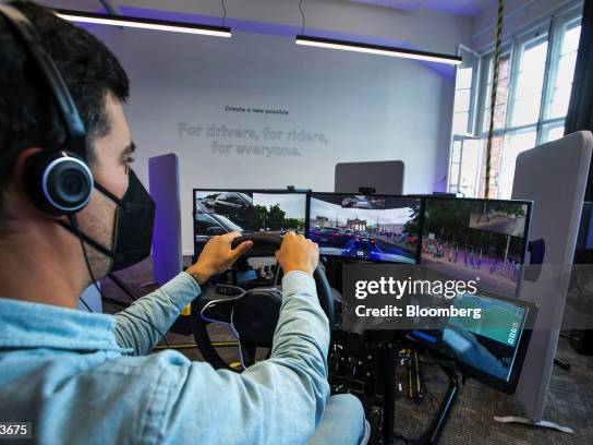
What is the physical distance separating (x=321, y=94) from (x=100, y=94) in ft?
16.8

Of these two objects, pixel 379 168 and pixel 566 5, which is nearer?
pixel 379 168

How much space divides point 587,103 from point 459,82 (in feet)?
7.52

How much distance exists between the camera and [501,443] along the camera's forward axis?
5.01 feet

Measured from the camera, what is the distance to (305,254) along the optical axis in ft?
2.15

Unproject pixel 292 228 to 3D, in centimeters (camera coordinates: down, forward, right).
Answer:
(4, 190, -3)

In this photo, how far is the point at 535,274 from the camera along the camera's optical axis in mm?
1448

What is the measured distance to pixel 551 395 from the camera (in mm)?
1931

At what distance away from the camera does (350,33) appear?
4726 millimetres

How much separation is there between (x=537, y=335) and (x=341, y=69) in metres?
4.69

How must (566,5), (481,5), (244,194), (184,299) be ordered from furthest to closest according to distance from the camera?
(481,5) > (566,5) > (244,194) > (184,299)

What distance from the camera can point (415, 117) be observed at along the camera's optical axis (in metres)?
5.63

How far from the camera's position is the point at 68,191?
347 millimetres

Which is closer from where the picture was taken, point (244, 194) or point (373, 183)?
point (244, 194)

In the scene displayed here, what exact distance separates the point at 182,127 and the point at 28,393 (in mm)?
4883

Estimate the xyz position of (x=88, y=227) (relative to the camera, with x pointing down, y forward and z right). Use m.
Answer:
(0.01, 0.43, -0.29)

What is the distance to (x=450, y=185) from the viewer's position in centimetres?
585

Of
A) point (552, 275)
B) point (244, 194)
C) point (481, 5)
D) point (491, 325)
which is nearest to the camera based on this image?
point (491, 325)

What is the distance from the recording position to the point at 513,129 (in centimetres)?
507

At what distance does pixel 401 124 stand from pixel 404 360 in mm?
4536

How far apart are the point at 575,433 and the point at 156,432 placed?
2191mm

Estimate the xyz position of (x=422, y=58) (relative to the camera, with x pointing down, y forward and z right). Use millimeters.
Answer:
(-2086, 4027, 1591)

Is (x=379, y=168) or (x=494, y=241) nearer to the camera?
(x=494, y=241)
